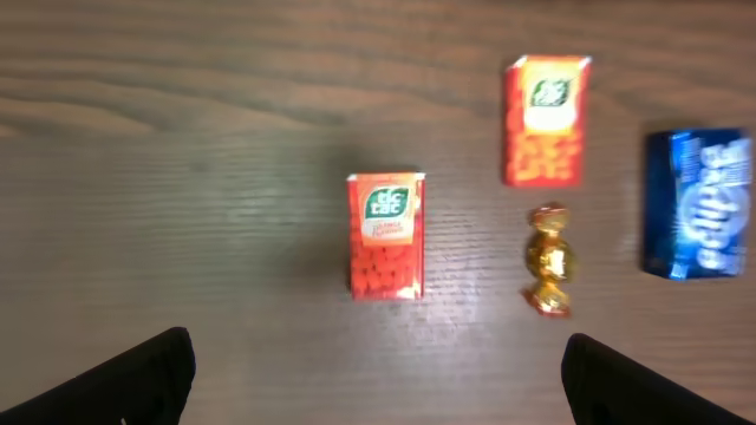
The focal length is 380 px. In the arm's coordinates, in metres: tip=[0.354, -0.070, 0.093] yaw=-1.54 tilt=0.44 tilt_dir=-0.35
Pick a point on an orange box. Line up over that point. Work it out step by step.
Orange box: at (386, 236)
Spot straight below the gripper: (349, 274)
Gap right in the picture ≈ 0.018 m
Gap up in the picture ≈ 0.019 m
Picture right, in the arm's axes = (cos(yaw), sin(yaw)) = (cos(-1.54), sin(-1.54)) = (0.031, -1.000)
Picture up, in the arm's axes = (-sin(yaw), cos(yaw)) = (1.000, 0.031)
Move = gap right · picture right + gap up · picture up = 0.018 · (0.031, -1.000) + 0.019 · (1.000, 0.031) = (0.020, -0.017) m
Target = tip + move = (0.354, -0.070) + (0.020, -0.017) = (0.374, -0.087) m
Distance to move = √(0.020² + (-0.017)²) = 0.026 m
Lined up before moving (within 0.02 m)? 0.026 ≥ 0.02, so no
